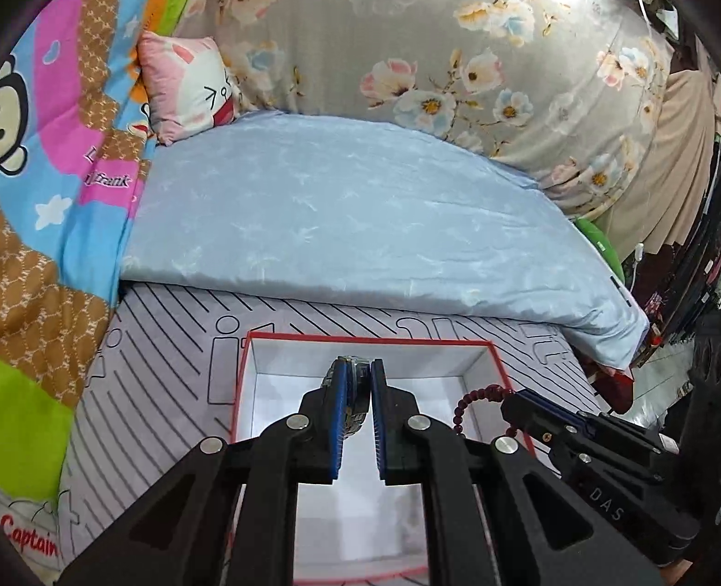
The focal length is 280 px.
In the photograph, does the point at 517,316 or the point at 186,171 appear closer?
the point at 517,316

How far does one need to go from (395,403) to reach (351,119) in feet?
3.256

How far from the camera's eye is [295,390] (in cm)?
24.6

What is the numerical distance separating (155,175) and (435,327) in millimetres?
551

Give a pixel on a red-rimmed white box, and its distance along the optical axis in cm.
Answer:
[477,358], 27.2 cm

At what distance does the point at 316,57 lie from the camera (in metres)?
0.671

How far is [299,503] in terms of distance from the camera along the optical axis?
173 mm

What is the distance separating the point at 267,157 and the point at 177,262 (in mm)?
360

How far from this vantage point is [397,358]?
0.253m

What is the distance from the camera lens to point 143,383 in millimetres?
201

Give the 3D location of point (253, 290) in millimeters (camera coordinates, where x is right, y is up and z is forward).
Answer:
(-118, 3, 297)

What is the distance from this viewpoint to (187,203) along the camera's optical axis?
0.357m

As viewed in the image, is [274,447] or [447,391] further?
[447,391]

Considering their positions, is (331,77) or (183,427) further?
(331,77)

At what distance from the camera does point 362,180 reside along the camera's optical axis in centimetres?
53.7

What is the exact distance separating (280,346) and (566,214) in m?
1.290

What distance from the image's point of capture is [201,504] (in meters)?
0.042

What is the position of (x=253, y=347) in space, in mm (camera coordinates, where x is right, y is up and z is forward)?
(-88, -46, 221)
